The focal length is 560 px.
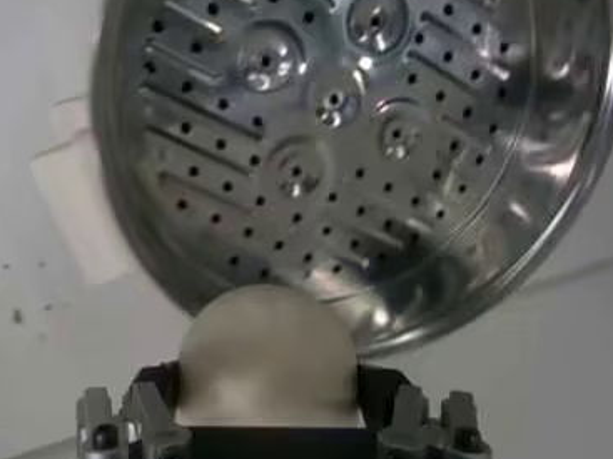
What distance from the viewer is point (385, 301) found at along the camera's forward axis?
0.39m

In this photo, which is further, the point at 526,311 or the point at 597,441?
the point at 526,311

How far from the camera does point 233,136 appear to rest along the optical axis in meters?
0.35

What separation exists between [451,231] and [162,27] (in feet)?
0.79

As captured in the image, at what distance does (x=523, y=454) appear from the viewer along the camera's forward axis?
458mm

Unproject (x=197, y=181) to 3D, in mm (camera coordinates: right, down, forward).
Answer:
(-71, -31, 352)

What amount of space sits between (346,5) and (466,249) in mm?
176

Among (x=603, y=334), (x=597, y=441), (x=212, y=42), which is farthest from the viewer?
(x=603, y=334)

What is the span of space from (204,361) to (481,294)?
7.84 inches

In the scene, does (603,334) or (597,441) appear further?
(603,334)

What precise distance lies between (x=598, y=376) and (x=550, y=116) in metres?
0.27

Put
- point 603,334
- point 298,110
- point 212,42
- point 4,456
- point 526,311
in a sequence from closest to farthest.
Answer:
point 212,42, point 298,110, point 4,456, point 603,334, point 526,311

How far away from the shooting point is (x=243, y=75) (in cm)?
33.8

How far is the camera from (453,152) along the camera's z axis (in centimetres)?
39.6

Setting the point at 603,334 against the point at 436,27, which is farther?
the point at 603,334

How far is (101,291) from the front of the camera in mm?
505

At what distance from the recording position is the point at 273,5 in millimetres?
329

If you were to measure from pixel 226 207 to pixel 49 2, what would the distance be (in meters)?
0.23

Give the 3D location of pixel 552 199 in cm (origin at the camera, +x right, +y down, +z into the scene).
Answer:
(14.7, -1.8, 35.4)

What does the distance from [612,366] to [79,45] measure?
546 mm

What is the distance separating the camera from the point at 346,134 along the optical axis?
37.1cm

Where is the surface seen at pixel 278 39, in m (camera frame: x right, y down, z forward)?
(-0.018, -0.114, 0.337)

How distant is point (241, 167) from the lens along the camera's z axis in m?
0.36
